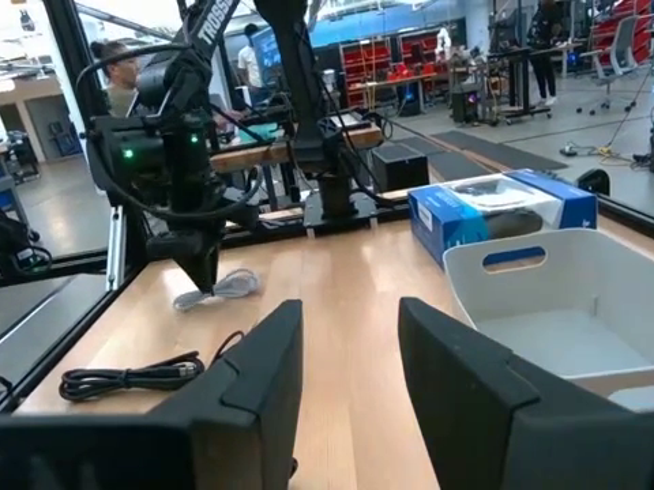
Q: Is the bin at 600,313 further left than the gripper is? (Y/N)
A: N
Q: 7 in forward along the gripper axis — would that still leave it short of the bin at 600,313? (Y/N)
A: Y
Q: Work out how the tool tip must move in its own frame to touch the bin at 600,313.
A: 9.9 in right, 5.6 in down, 10.1 in forward
